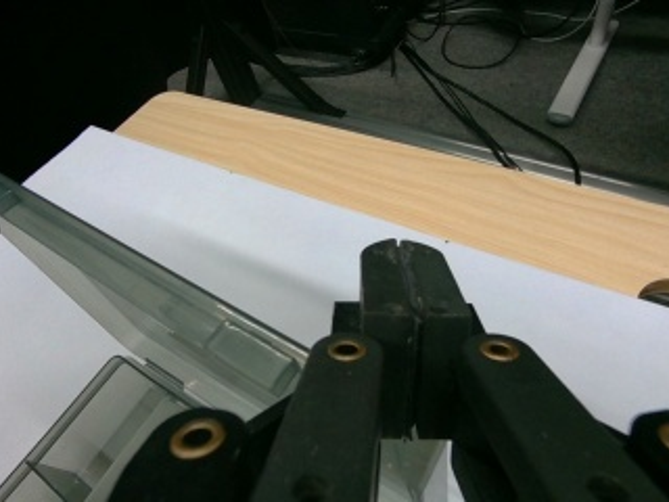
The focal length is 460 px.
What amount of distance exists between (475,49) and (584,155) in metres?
0.581

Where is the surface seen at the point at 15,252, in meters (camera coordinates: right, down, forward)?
(-0.270, 0.001, 0.398)

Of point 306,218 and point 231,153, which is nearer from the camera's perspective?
point 306,218

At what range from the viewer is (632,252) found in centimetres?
29.6

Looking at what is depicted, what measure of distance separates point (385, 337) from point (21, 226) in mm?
151

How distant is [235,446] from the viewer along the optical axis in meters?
0.057

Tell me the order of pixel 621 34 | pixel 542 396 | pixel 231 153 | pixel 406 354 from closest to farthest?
pixel 542 396 → pixel 406 354 → pixel 231 153 → pixel 621 34

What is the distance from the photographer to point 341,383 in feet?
0.208

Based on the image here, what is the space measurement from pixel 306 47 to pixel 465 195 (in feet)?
4.767

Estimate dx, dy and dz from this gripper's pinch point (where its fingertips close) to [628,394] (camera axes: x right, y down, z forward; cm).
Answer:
(13.8, 6.8, 11.6)

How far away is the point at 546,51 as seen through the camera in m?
1.416

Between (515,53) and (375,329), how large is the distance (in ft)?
5.333

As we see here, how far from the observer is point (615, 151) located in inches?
44.79

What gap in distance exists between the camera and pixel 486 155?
121.8cm

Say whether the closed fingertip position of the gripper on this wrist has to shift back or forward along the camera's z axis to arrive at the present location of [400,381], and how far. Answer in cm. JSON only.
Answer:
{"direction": "back", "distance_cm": 3.1}

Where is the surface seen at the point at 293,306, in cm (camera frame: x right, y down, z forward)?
(-2.7, 3.7, 30.6)

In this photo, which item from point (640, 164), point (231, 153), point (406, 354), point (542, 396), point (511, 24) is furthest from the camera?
point (511, 24)

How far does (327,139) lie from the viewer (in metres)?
0.431

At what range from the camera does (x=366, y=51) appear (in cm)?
151.4

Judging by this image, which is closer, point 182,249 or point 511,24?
point 182,249

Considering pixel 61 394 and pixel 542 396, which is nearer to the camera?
pixel 542 396

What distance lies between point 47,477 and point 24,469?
0.017 meters

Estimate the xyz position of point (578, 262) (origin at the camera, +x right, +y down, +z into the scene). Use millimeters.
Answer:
(167, 8, 301)

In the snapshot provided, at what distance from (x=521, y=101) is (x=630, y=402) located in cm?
126.9

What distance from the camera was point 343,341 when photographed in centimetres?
7.3

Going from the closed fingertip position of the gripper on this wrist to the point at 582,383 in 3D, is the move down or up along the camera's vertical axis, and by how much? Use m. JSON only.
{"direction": "down", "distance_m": 0.065}

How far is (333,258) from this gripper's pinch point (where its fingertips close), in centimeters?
21.0
